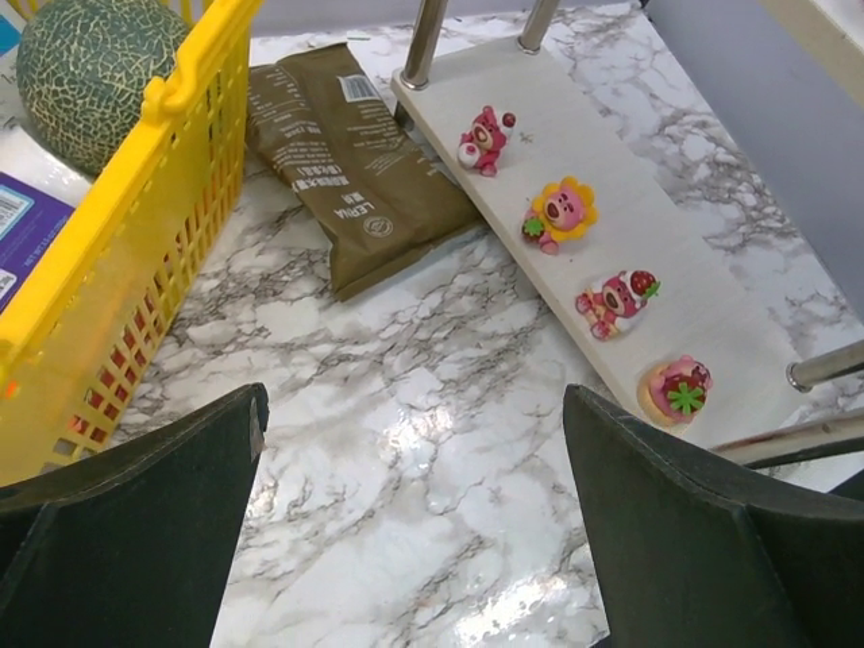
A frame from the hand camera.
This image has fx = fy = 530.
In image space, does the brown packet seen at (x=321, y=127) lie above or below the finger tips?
above
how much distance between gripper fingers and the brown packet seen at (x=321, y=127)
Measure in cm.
approximately 43.7 centimeters
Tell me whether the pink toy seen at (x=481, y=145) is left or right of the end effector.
right
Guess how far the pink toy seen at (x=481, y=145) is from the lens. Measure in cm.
approximately 49.0 centimeters
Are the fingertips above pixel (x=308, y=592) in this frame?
yes
